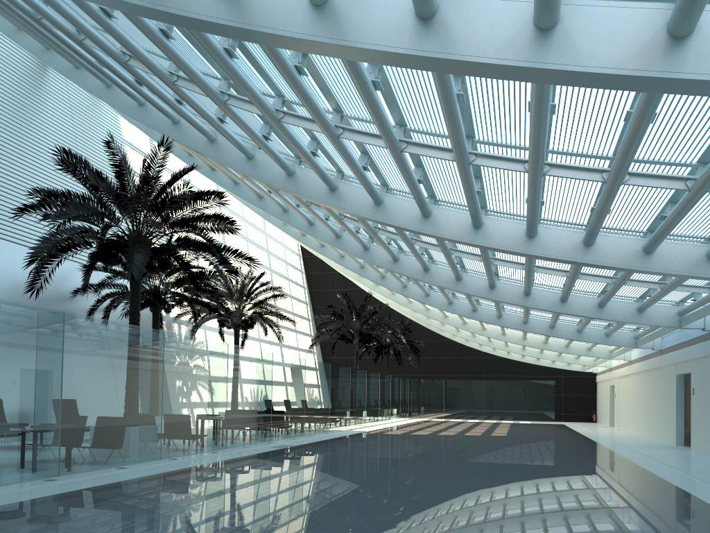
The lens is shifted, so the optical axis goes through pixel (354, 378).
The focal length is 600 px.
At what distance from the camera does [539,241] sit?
10561 millimetres

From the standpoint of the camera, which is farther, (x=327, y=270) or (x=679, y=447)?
(x=327, y=270)

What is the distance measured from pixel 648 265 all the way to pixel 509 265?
3.98 meters

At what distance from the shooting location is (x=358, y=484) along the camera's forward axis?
32.0 ft

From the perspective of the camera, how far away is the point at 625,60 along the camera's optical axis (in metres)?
4.50

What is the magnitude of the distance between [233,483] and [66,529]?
11.8ft

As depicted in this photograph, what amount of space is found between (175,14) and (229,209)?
29.0 meters

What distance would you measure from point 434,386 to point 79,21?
33.8 meters

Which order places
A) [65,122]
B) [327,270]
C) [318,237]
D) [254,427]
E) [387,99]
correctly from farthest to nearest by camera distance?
[327,270]
[65,122]
[318,237]
[254,427]
[387,99]

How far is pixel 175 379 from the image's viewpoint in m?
12.9

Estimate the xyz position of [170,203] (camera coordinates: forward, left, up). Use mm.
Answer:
(12567, 3827, 3643)

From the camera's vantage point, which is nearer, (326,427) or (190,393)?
(190,393)

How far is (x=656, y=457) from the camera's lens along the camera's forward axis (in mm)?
14933

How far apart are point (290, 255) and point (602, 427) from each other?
23.2m

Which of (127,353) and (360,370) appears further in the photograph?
(360,370)

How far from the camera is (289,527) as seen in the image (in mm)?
6449

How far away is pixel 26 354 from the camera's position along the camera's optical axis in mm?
9009

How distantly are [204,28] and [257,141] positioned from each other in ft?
15.6

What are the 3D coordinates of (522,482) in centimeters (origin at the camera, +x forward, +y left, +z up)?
(1027, -285, -176)

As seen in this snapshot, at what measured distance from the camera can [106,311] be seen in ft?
59.6

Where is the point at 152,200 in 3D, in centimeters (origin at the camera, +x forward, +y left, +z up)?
(1305, 438, 386)

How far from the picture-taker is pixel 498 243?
10740mm

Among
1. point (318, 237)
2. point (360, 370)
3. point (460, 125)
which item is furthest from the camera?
point (360, 370)
